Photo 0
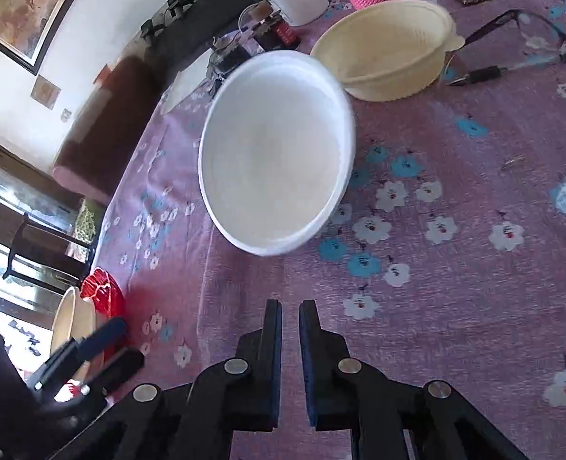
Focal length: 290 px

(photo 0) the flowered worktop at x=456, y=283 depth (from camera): 148 mm.
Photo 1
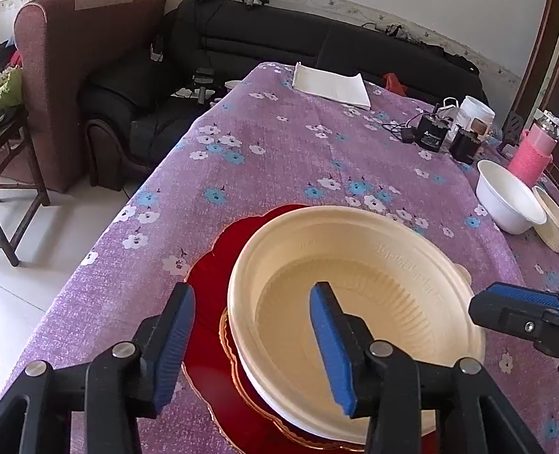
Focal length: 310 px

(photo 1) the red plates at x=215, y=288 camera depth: 184 mm.
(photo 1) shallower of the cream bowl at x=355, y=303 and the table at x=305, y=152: The cream bowl.
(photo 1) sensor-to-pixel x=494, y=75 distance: 1485 mm.
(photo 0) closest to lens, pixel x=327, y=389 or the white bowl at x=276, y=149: Pixel x=327, y=389.
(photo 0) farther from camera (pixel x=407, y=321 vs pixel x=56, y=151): Pixel x=56, y=151.
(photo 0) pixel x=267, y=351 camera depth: 88 mm.
